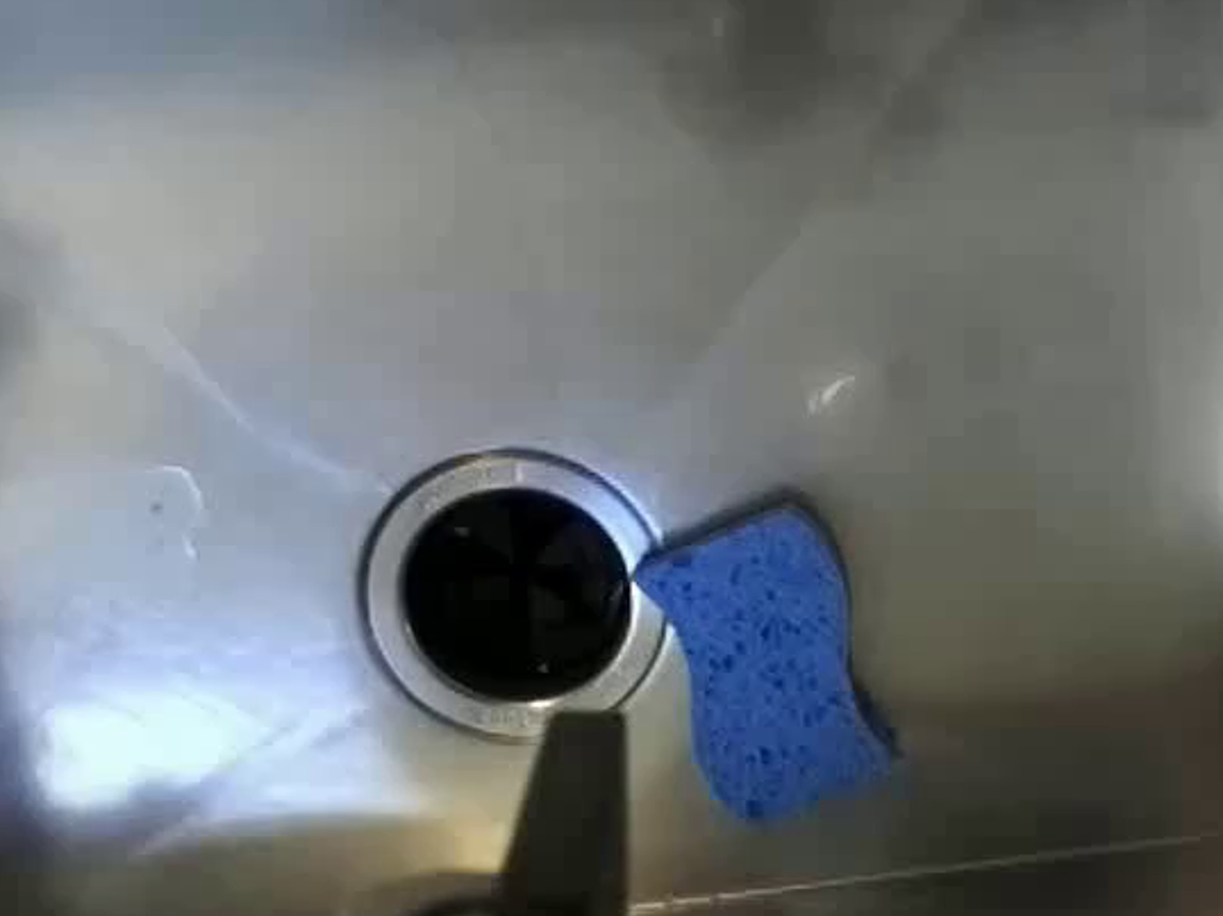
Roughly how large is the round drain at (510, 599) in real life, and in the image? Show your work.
Actual size ≈ 11.4 cm
Edge pixels: (495, 456), (526, 738)
Apparent size = √((526 - 495)² + (738 - 456)²) = 284 px
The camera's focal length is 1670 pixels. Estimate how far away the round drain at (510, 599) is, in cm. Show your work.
Depth = focal length · actual size / apparent size = 1670 · 11.4 / 284 = 67.0 cm
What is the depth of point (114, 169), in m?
0.579
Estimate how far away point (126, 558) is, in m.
0.631
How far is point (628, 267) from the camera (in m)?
0.598
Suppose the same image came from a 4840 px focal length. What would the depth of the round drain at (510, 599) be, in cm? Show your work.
Depth = focal length · actual size / apparent size = 4840 · 11.4 / 284 = 194.3 cm
